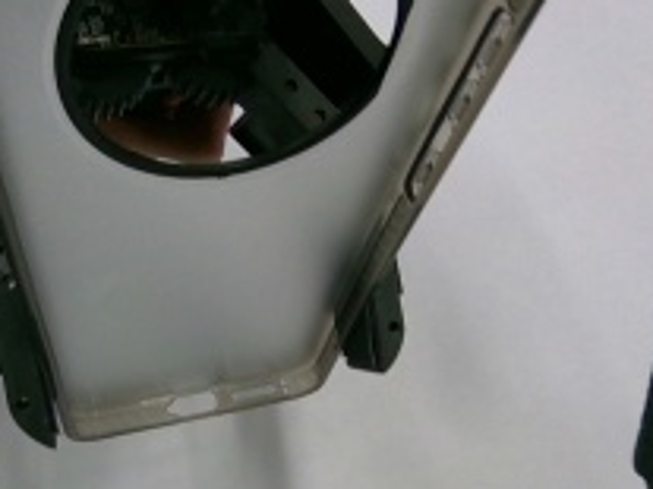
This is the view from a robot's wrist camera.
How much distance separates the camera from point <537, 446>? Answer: approximately 260 mm
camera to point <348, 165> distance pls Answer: approximately 129 mm
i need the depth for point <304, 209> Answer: approximately 137 mm
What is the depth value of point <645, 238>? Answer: approximately 345 mm
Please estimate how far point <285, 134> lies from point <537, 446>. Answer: approximately 162 mm
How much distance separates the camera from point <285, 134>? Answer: approximately 169 mm
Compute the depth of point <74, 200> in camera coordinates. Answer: approximately 112 mm
